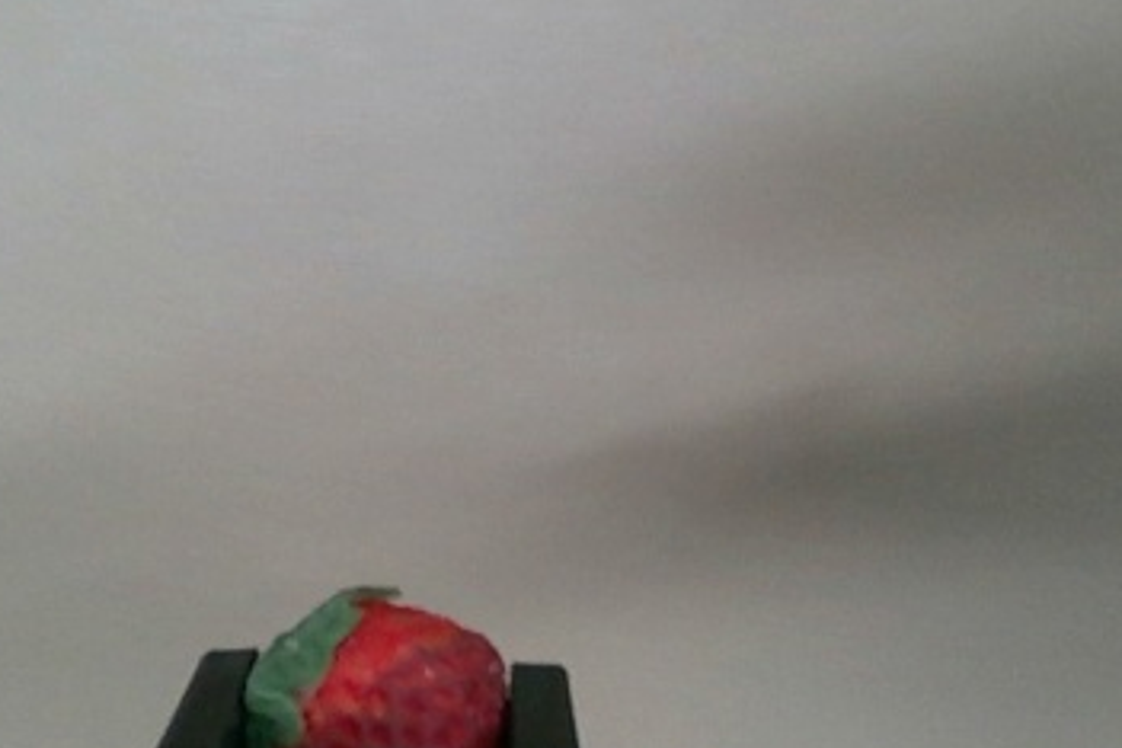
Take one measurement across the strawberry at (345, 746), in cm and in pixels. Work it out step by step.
Physical size ≈ 2.9 cm
Edge pixels: (250, 746), (503, 746)
Size in pixels = 503 - 250 = 253 px
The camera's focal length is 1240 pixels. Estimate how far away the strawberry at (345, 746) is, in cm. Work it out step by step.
Distance from the camera = focal length × physical size / size in pixels = 1240 × 2.9 / 253 = 14.2 cm
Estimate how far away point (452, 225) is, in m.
0.270
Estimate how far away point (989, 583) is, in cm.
26.1
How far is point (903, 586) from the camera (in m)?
0.266
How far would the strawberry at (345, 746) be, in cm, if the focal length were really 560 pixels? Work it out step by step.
Distance from the camera = focal length × physical size / size in pixels = 560 × 2.9 / 253 = 6.4 cm
